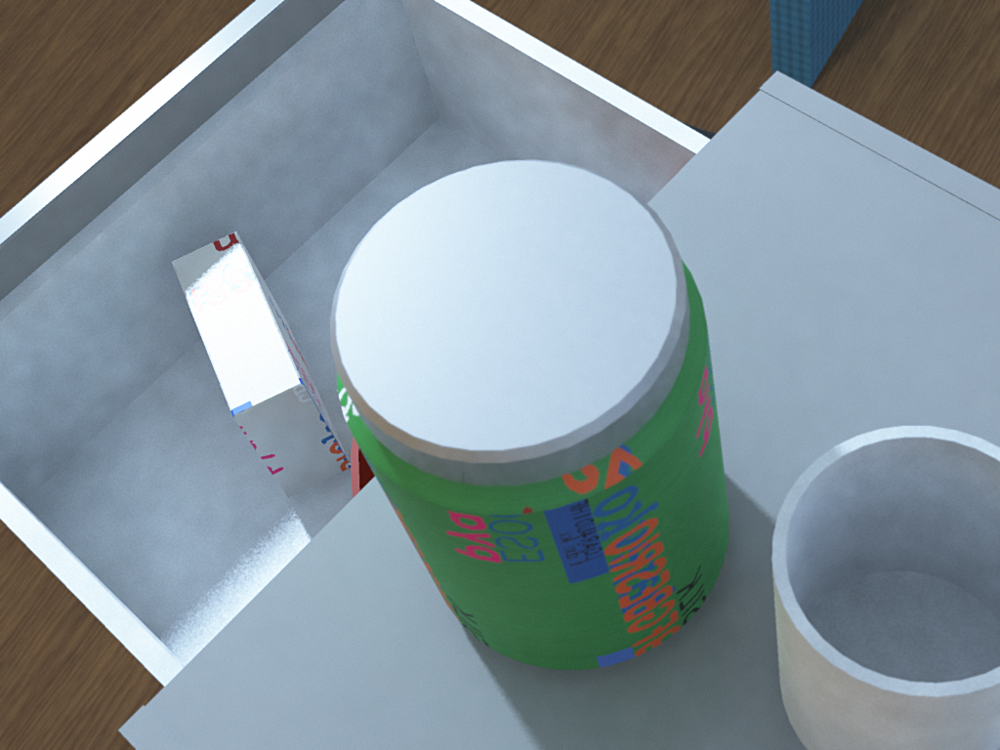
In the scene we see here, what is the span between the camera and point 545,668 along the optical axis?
0.420 m

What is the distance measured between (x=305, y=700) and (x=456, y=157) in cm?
32.3

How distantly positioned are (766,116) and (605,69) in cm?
167.9

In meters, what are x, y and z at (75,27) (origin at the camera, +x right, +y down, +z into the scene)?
(-0.685, -0.561, 2.399)

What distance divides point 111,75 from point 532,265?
6.991 feet

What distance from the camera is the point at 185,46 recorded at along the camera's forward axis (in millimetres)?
2331

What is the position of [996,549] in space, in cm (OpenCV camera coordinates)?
(12.5, 4.4, 37.2)

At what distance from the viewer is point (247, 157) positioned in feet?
2.024

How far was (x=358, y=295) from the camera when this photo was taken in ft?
1.118

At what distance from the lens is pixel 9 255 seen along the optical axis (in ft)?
1.843

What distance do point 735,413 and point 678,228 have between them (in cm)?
7.3

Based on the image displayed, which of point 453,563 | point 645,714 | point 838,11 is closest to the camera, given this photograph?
point 453,563

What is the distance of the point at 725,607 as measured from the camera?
0.420 metres

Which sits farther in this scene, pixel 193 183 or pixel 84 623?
pixel 84 623

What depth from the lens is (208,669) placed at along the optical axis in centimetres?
43.9

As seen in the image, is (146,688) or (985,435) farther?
(146,688)

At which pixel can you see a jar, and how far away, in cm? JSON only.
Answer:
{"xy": [539, 408], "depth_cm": 31.7}

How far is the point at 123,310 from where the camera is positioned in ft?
2.007
